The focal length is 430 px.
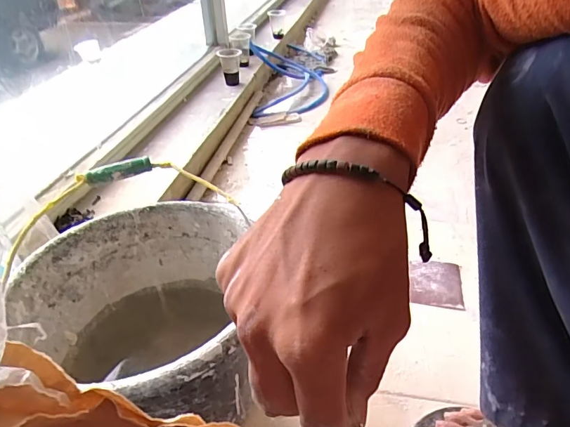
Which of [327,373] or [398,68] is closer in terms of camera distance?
[327,373]

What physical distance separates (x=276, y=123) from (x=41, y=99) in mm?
908

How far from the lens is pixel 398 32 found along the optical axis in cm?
27.9

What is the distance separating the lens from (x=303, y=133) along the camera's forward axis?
121.8cm

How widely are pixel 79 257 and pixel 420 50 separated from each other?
46.0 centimetres

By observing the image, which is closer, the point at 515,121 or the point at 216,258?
the point at 515,121

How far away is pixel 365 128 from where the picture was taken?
20.6 cm

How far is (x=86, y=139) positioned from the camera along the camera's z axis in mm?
1744

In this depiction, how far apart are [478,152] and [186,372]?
295 millimetres

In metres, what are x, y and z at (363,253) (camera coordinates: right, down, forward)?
(0.034, 0.017, 0.183)

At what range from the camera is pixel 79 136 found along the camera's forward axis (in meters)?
1.75

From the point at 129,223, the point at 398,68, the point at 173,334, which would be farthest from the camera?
the point at 173,334

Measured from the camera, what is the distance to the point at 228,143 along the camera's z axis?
114.9 centimetres

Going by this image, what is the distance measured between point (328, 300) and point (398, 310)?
0.04m

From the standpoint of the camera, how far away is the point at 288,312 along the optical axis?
0.562 feet

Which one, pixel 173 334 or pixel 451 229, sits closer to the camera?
pixel 173 334

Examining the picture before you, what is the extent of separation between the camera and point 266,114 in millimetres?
1319

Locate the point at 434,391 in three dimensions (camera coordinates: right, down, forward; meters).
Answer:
(0.204, 0.243, 0.577)

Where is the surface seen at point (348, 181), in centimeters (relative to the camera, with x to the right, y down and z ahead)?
(2.9, -1.5, 19.4)

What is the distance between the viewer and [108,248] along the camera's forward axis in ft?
1.84

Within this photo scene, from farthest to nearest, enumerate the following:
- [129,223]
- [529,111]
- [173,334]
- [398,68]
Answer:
[173,334] > [129,223] > [529,111] > [398,68]

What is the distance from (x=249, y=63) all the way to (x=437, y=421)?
49.97 inches

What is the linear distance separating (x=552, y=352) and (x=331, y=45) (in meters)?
1.66
